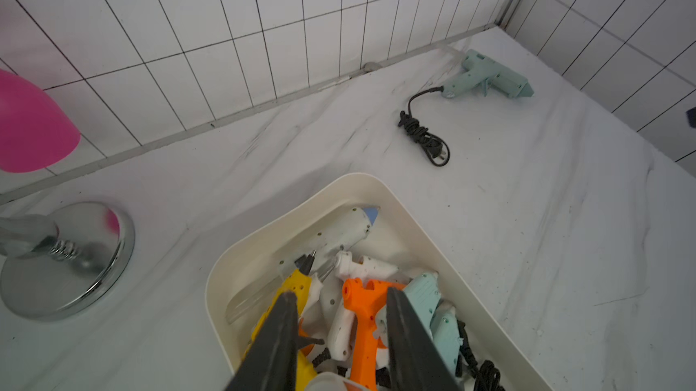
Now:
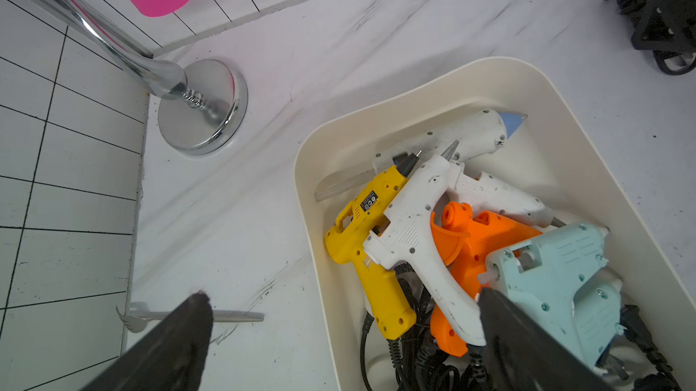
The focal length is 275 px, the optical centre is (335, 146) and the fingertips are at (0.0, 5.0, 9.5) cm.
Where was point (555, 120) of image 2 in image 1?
[394, 209]
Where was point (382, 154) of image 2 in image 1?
[285, 261]
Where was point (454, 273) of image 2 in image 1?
[359, 339]
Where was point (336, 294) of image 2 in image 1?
out of view
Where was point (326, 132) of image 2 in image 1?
[232, 253]
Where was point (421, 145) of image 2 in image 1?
[315, 245]
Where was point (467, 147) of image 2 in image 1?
[347, 239]
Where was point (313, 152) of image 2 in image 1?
[221, 275]
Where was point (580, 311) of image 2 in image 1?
[436, 336]
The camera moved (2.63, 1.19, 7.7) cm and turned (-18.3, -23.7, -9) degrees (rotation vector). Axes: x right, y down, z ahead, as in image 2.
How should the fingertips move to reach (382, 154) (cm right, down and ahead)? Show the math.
Same point in image 1: (285, 261)
Lens distortion: small, but non-square pixels can throw off triangulation
Depth ≈ 30.0 cm
Right of the camera = (x - centre x) × depth / focal length = (382 - 335) × 30.0 / 275 = 5.1 cm
Down from the camera = (y - centre y) × depth / focal length = (154 - 146) × 30.0 / 275 = 0.9 cm
Offset = (right, down, depth) - fingertips = (5.1, 0.9, 30.0) - (0.0, 5.0, 9.5) = (5.1, -4.1, 20.5) cm
Between the fingers? no
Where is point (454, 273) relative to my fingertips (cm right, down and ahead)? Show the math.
Same point in image 1: (359, 339)
Lens distortion: small, but non-square pixels can throw off triangulation
Depth ≈ 22.2 cm
Right of the camera ≈ 9.6 cm
Down from the camera ≈ 9.6 cm
Offset = (right, down, depth) - fingertips = (9.6, 9.6, 22.2) - (0.0, 5.0, 9.5) = (9.6, 4.6, 12.7) cm
Between the fingers? no
